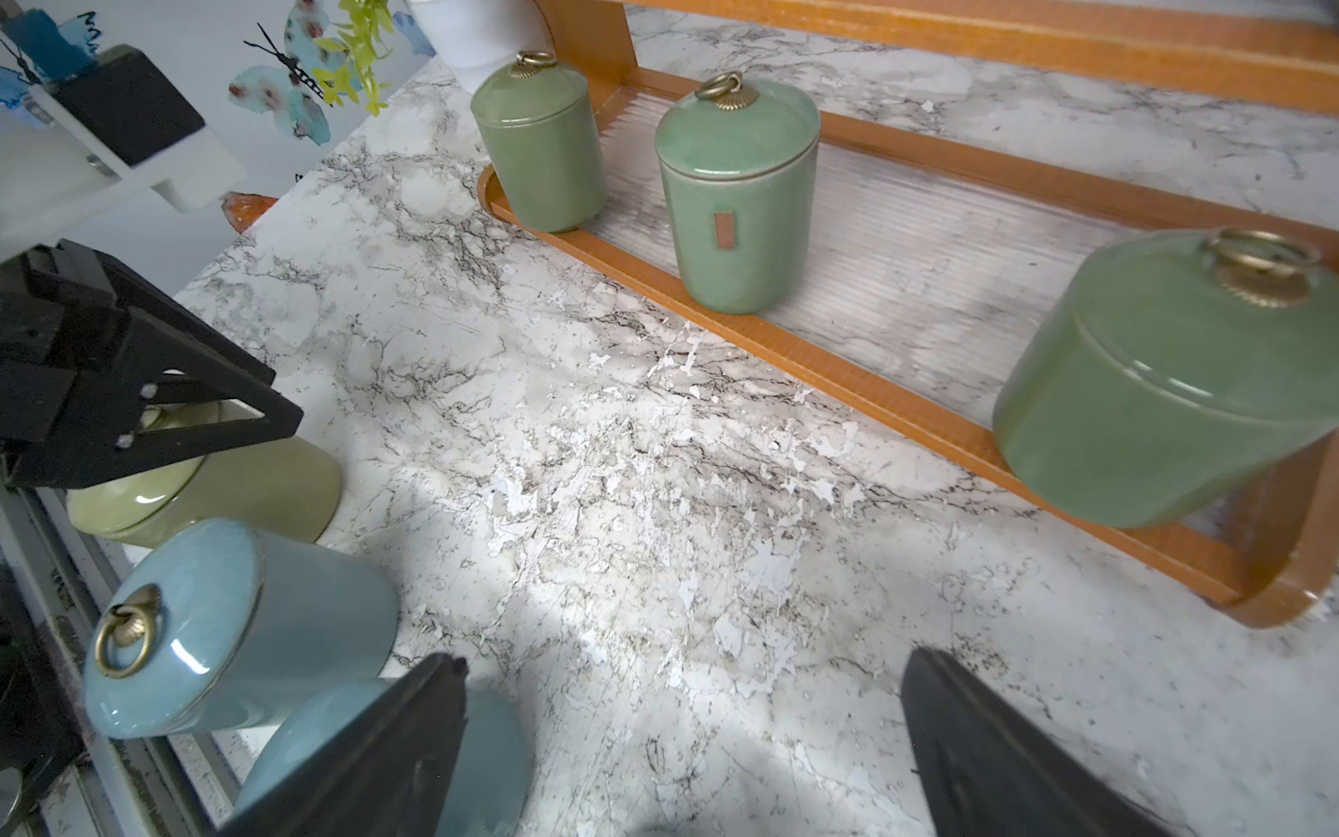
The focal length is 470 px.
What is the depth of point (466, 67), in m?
0.40
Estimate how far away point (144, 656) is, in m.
0.17
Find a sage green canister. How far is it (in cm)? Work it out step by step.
Location: (736, 134)
Opposite edges: (664, 186), (813, 199)
Apparent size = √((813 - 664)² + (199 - 186)²) = 150 px
Real size ≈ 7.4 cm
Distance = focal length · real size / apparent size = 470 · 7.4 / 150 = 23.2 cm
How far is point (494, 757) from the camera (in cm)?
19.4
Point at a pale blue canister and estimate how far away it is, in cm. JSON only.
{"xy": [248, 617], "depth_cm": 18.8}
